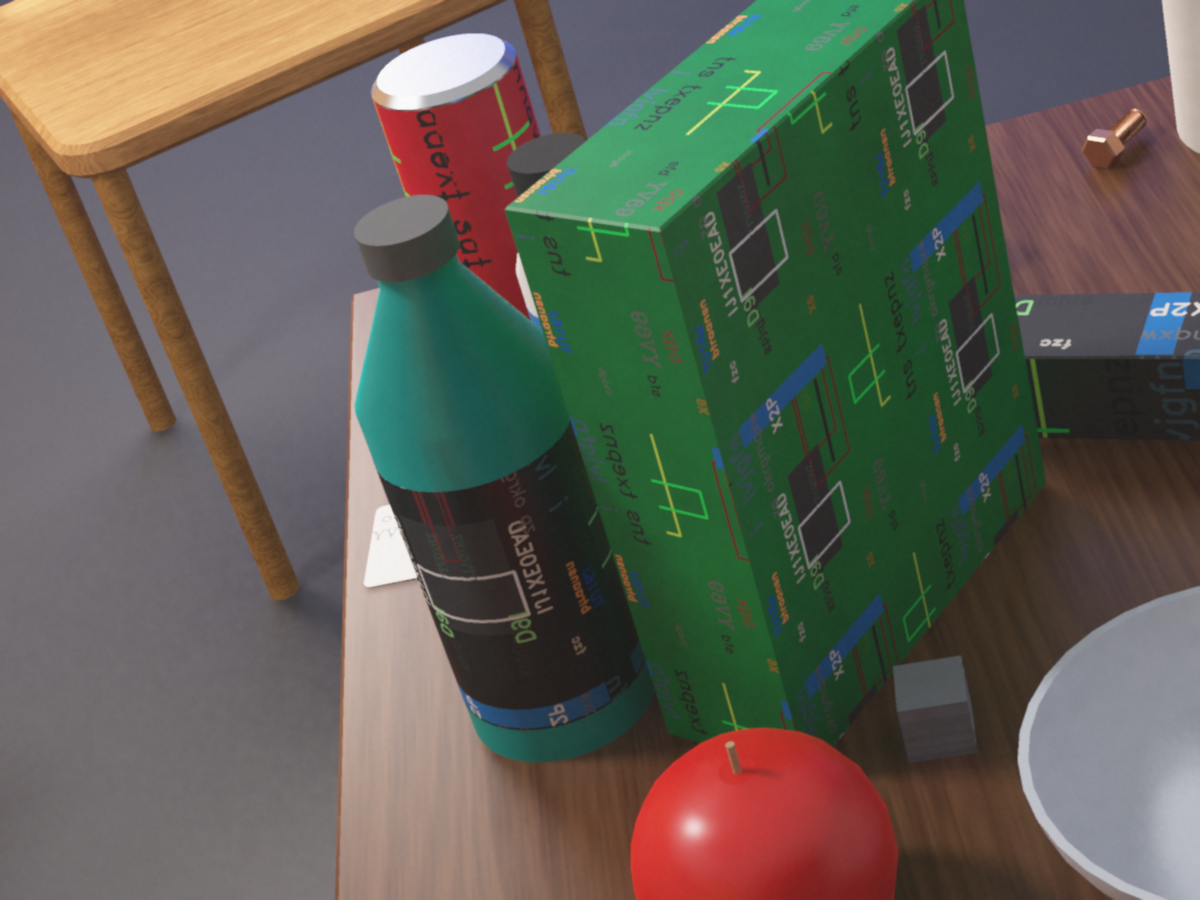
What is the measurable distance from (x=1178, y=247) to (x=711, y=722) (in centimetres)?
33.0

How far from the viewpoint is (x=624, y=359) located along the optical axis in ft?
2.080

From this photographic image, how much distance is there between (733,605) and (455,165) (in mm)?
334

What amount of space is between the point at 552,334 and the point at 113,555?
1.491 m

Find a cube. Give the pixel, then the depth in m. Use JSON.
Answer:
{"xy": [934, 709], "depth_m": 0.685}

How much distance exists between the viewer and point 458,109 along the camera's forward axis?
926 millimetres

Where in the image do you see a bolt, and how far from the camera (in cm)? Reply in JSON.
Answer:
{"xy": [1112, 140], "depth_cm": 96.9}

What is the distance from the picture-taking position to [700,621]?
68.8 cm

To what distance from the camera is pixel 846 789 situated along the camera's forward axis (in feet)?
2.000

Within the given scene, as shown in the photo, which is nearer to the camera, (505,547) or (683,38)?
(505,547)

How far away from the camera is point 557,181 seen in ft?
2.071

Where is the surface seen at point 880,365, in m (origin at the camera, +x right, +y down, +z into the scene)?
(0.089, -0.027, 0.693)

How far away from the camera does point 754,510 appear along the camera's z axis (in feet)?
2.139

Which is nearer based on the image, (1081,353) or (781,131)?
(781,131)

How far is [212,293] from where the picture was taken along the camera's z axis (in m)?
2.465

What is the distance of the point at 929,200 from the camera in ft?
2.294

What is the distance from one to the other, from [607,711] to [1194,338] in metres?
0.253

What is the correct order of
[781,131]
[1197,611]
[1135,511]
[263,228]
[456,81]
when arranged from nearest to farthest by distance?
[781,131] → [1197,611] → [1135,511] → [456,81] → [263,228]

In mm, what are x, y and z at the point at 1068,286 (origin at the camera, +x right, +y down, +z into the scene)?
(195, -68, 905)
